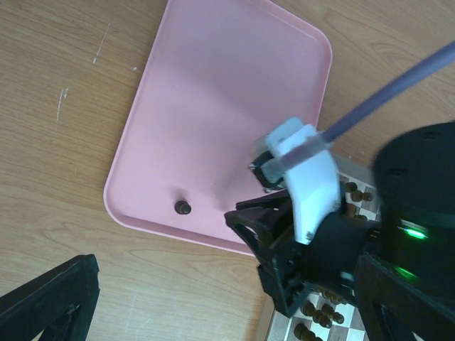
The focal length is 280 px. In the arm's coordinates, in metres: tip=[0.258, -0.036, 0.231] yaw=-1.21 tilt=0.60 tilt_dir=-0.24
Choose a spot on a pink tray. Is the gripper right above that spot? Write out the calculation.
Pink tray: pixel (236, 67)
Where the gripper would land: (153, 214)
Error right in the picture ≈ 0.096 m
Error up in the picture ≈ 0.174 m
Picture right, in the arm's axes = (cos(yaw), sin(yaw)) = (cos(-1.21), sin(-1.21)) = (0.353, -0.936)
Picture up, in the arm's axes = (-sin(yaw), cos(yaw)) = (0.936, 0.353)
Move = error right · picture right + error up · picture up = 0.096 · (0.353, -0.936) + 0.174 · (0.936, 0.353) = (0.197, -0.028) m
Goal = tip + move = (0.258, -0.036) + (0.197, -0.028) = (0.455, -0.064) m
Length of the move = √(0.197² + (-0.028)²) = 0.199 m
Lined up (within 0.02 m)? 0.199 ≥ 0.02, so no
